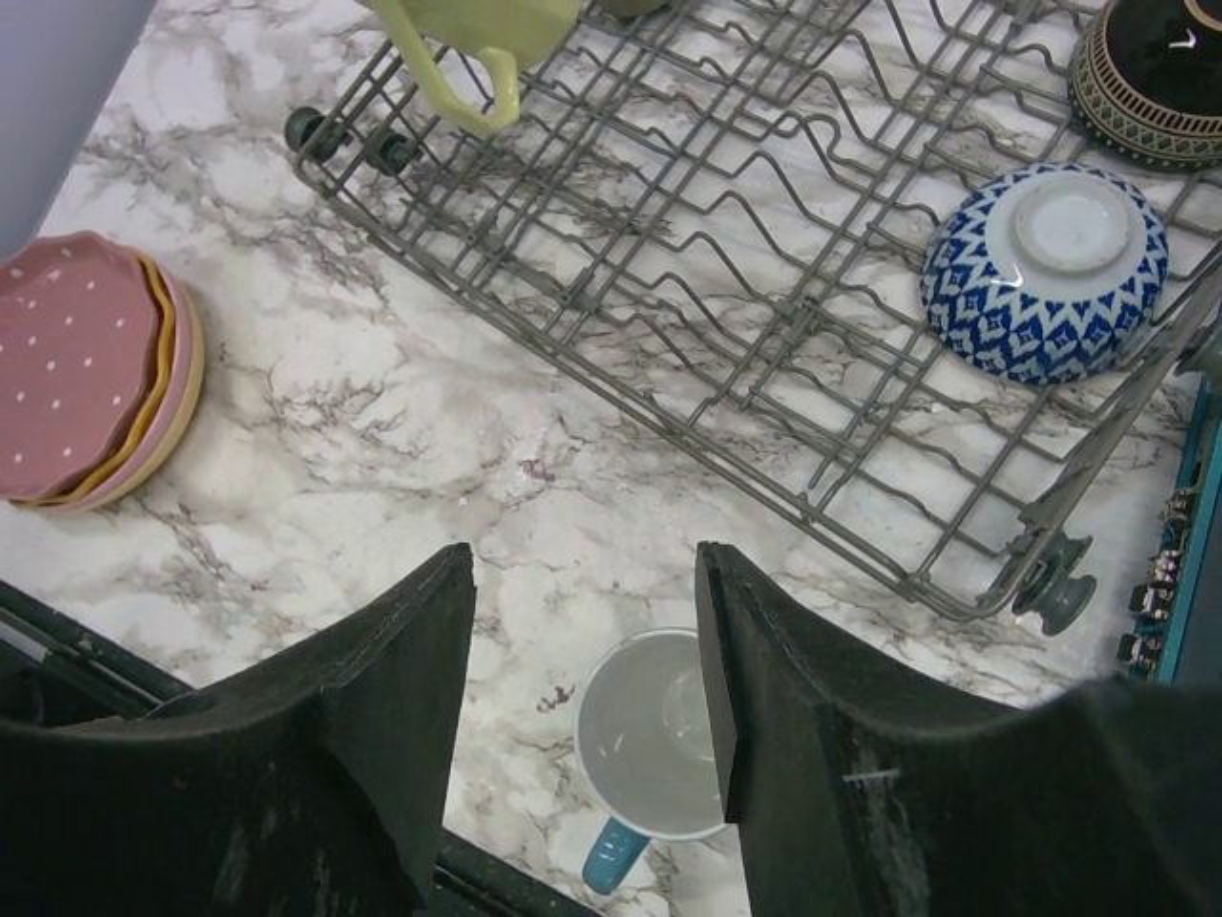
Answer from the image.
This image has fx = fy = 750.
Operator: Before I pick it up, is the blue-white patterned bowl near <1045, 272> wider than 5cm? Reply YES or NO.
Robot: YES
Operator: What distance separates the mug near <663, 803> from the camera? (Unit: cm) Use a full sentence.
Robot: From the lens, the mug near <663, 803> is about 30.7cm away.
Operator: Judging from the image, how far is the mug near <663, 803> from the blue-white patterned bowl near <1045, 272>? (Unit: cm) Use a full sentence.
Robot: Between the mug near <663, 803> and the blue-white patterned bowl near <1045, 272>, the distance is 29.5cm.
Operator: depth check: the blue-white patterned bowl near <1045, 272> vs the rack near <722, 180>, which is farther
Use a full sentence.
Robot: Of the pair the blue-white patterned bowl near <1045, 272> and the rack near <722, 180>, the one farther out is the rack.
